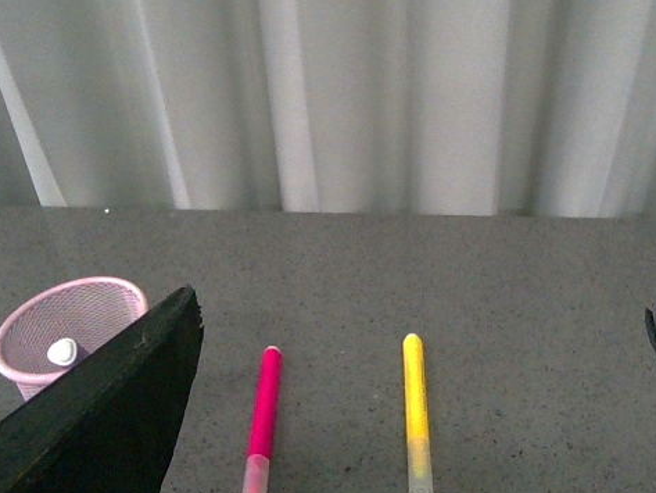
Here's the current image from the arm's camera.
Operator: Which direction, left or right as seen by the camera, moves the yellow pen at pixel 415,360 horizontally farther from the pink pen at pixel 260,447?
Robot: Right.
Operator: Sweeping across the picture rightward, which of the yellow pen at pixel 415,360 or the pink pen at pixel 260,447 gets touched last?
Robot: The yellow pen.
